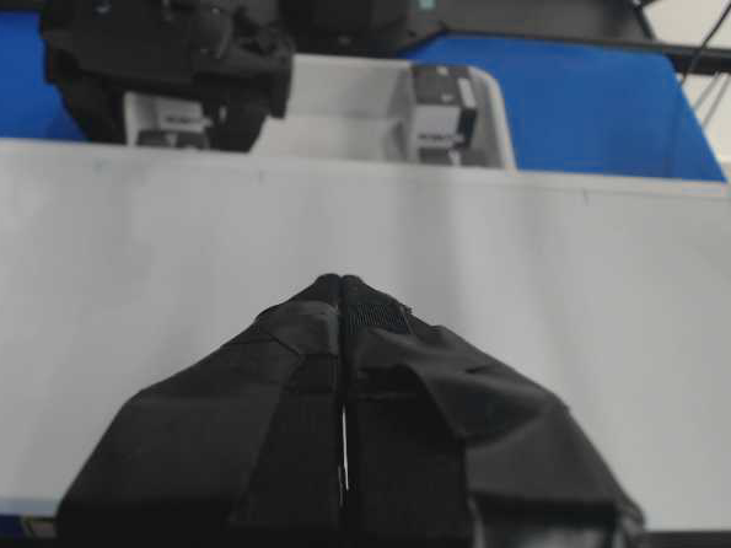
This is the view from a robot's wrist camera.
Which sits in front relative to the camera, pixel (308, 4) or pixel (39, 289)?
pixel (39, 289)
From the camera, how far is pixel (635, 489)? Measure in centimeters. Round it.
36 centimeters
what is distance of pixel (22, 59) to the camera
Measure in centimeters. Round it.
64 centimeters
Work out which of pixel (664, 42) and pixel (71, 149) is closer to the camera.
pixel (71, 149)
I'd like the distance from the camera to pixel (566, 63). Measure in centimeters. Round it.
71 centimeters
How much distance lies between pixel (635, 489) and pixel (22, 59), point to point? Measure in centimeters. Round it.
57 centimeters
